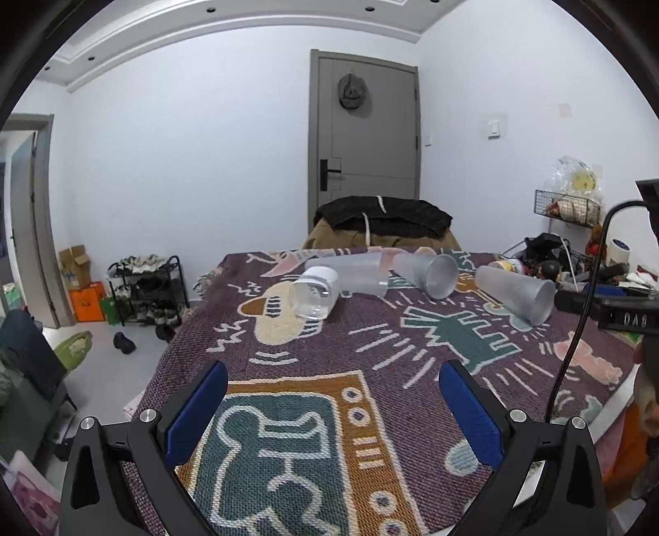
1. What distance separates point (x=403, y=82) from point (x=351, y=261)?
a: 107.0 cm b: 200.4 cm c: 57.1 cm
b: 200.4 cm
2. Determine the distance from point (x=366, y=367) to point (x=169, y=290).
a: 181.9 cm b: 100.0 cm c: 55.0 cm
a: 181.9 cm
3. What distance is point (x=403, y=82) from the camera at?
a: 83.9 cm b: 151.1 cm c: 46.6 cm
b: 151.1 cm
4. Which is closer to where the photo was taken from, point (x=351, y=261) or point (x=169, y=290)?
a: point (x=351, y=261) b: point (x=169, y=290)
a: point (x=351, y=261)
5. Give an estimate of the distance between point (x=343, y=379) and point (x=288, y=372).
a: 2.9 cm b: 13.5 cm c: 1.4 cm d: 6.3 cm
d: 6.3 cm
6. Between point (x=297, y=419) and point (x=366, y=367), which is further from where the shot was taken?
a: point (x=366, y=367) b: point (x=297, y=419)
a: point (x=366, y=367)
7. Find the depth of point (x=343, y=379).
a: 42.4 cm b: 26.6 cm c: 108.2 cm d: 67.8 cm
b: 26.6 cm
